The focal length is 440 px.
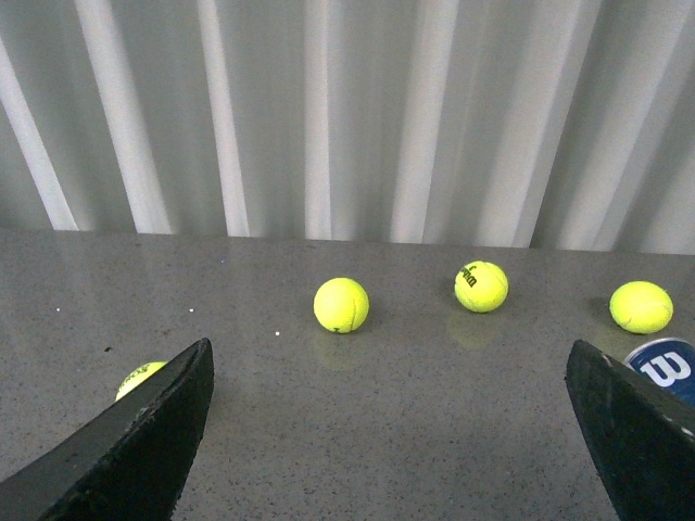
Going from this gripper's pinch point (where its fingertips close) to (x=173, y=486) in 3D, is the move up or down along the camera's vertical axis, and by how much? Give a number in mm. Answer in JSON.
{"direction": "down", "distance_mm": 21}

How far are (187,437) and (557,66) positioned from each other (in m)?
0.673

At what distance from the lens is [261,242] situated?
2.408ft

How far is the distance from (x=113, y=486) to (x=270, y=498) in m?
0.327

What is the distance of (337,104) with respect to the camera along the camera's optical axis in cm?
62.3

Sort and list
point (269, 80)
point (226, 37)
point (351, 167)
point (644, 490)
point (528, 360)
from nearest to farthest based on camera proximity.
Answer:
point (644, 490), point (528, 360), point (226, 37), point (269, 80), point (351, 167)

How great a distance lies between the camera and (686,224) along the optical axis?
713 millimetres

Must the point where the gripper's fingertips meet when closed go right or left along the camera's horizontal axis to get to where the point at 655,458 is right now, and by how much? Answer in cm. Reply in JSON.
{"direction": "right", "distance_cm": 4.4}

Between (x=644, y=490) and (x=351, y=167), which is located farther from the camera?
(x=351, y=167)

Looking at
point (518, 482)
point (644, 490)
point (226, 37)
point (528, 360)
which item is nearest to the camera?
point (644, 490)

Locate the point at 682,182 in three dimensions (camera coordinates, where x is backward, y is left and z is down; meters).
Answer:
(-0.681, -0.533, -0.134)

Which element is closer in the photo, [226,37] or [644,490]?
[644,490]

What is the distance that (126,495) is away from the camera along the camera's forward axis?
0.068 meters

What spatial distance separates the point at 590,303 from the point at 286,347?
0.439 m

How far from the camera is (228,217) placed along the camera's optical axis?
0.730 metres

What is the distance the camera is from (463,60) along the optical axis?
0.599 metres

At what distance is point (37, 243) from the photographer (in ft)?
2.270

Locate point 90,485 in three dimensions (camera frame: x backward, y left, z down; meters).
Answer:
(-0.060, 0.036, 0.031)

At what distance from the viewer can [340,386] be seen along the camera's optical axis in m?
0.461

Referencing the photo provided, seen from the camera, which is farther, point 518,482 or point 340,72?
point 340,72

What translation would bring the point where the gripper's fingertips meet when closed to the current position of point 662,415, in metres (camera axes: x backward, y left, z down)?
(0.029, -0.045, 0.004)

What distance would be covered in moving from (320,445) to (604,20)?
2.127 feet

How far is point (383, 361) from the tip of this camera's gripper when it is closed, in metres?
0.406

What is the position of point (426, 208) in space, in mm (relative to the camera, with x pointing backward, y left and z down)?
(-711, -130, -95)

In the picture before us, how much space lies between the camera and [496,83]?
24.73 inches

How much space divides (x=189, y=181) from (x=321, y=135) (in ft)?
0.799

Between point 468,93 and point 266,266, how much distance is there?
0.395m
